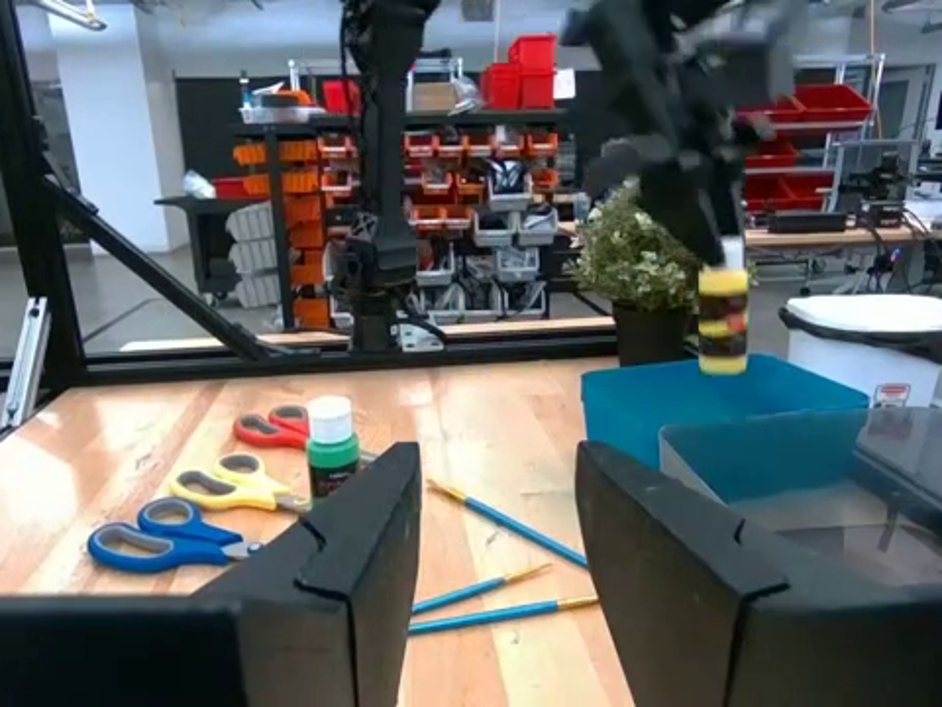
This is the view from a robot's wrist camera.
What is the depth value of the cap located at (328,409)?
approximately 391 mm

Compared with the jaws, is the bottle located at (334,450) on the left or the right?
left

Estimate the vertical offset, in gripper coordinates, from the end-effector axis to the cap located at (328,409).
down by 110 mm

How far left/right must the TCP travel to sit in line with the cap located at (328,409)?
left by 77 mm

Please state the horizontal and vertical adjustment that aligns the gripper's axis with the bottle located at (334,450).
left by 73 mm and down by 135 mm

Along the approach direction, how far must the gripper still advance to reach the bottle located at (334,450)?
approximately 252 mm

